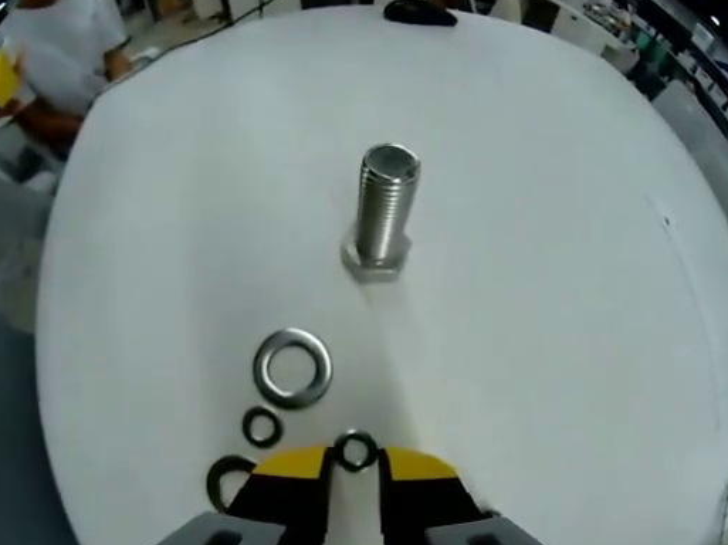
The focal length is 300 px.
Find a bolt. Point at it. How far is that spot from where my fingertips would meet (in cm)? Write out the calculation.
Where the fingertips would meet: pixel (352, 456), depth ≈ 12.5 cm
Bolt: pixel (383, 205), depth ≈ 9.2 cm
Forward = object depth − fingertip depth = 9.2 − 12.5 = -3.3 cm
Right of the fingertips ≈ 0.9 cm
Down from the fingertips ≈ -9.8 cm
Straight-line distance = √(forward² + right² + down²) = √((-3.3)² + 0.9² + (-9.8)²) = 10.4 cm
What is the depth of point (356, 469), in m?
0.118
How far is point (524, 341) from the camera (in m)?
0.132
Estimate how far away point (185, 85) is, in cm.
20.2
